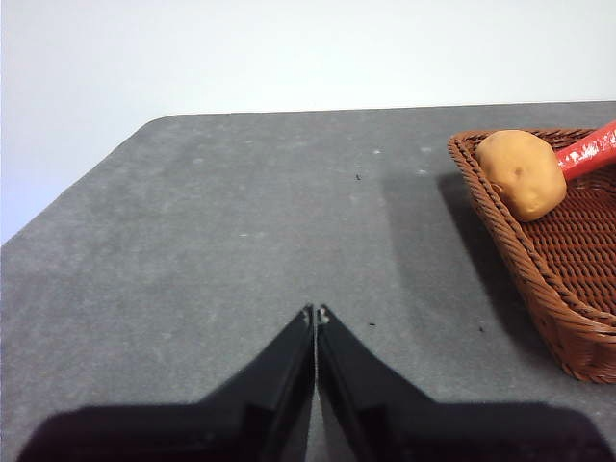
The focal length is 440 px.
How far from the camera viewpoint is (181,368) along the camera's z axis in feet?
0.897

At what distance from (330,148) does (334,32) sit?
0.709 feet

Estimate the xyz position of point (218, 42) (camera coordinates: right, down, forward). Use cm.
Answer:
(-15.3, -29.8, 69.3)

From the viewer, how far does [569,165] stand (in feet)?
1.309

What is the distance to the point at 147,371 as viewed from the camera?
27.2 centimetres

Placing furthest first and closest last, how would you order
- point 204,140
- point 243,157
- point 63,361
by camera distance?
point 204,140
point 243,157
point 63,361

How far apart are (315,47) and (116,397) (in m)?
0.592

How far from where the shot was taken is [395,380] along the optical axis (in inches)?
3.41

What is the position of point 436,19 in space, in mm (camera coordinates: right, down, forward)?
(184, -321, 666)

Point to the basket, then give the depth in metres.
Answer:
[539,269], 0.246 metres

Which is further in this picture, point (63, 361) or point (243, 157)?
point (243, 157)

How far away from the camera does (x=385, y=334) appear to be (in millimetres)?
292

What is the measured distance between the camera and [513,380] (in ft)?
0.846

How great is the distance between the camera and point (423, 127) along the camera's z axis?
0.643 metres

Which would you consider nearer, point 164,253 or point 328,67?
point 164,253

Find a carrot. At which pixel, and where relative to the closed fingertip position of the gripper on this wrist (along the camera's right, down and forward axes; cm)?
(589,150), offset (24.9, -10.0, 26.6)

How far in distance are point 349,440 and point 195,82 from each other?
729mm

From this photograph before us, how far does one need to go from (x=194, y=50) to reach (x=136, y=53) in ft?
0.312

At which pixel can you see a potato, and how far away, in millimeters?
(521,174), 359 millimeters

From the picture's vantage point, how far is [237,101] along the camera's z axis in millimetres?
731
